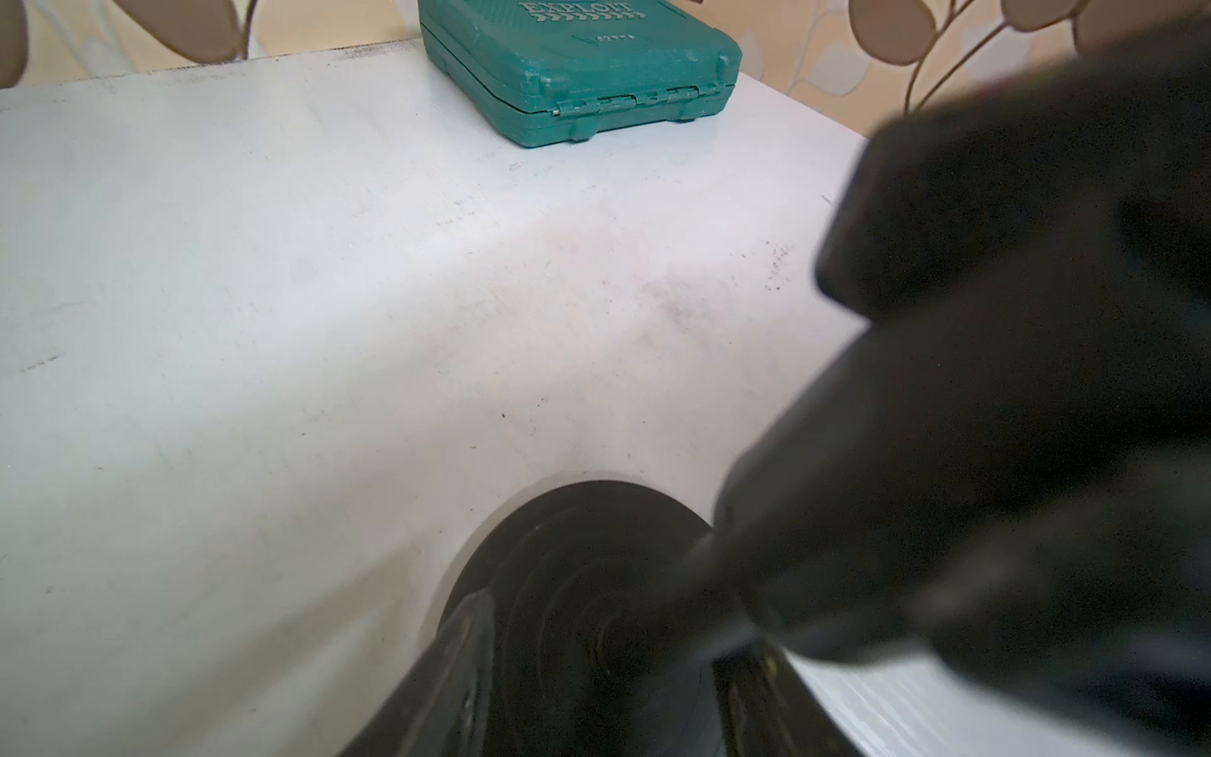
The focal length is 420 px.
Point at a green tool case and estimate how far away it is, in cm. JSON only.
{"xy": [565, 69], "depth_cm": 29.9}
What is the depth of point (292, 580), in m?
0.142
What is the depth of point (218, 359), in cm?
18.3
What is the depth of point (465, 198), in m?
0.278
